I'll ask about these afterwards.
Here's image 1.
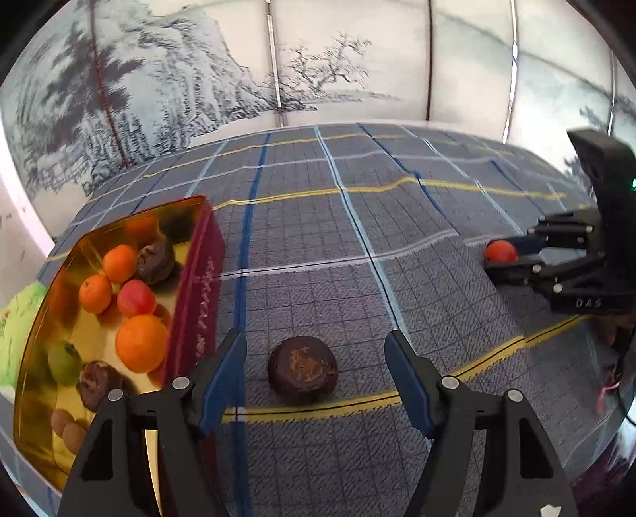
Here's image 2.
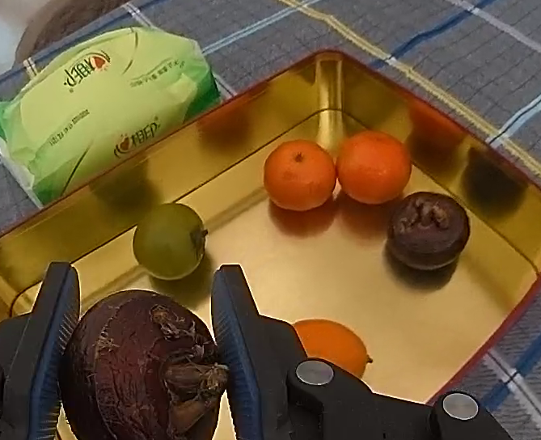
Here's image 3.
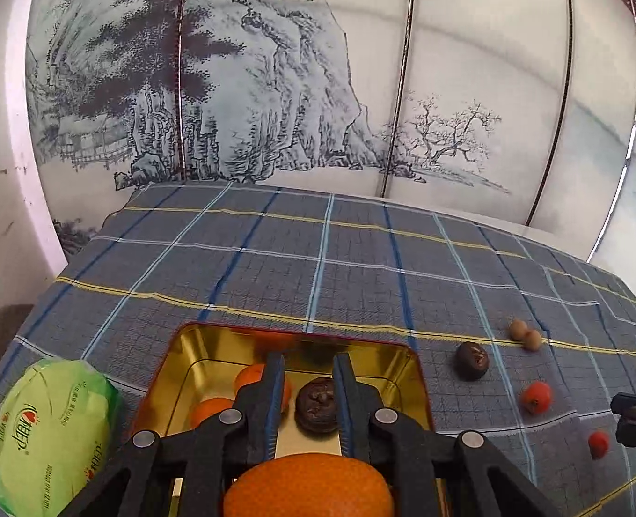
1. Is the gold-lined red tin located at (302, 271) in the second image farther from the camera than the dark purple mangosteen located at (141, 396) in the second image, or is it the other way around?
the gold-lined red tin
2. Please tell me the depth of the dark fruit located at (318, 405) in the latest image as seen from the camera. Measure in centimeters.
around 17.6 cm
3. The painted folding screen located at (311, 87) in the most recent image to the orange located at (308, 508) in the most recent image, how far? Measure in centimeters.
around 66.8 cm
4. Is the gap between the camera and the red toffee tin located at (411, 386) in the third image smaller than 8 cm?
no
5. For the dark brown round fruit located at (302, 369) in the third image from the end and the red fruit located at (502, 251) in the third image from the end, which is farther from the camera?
the red fruit
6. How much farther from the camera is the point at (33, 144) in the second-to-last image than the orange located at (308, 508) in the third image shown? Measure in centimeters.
20.9 cm
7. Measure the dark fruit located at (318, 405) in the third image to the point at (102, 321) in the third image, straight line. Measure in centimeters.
around 23.7 cm
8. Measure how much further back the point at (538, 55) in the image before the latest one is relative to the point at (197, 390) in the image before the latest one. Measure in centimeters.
around 24.3 cm
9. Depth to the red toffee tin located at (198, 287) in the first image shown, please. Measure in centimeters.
around 13.6 cm
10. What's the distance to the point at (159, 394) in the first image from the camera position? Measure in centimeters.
around 6.1 cm
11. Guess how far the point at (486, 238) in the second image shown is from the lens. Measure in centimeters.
around 25.0 cm
